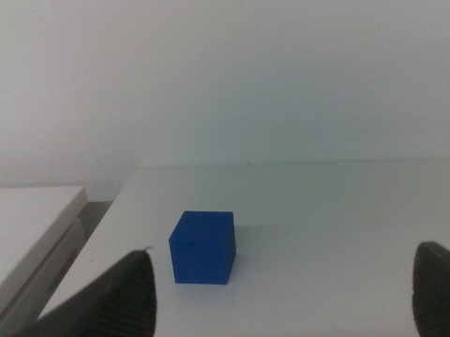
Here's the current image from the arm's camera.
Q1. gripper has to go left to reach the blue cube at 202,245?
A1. Yes.

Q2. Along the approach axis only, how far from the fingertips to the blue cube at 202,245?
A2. 23.2 centimeters.

